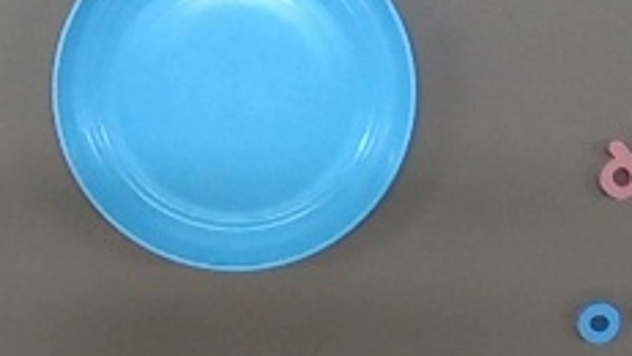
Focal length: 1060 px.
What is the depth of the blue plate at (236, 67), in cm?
57.8
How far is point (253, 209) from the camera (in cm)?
60.8
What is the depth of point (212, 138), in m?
0.60
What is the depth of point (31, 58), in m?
0.60
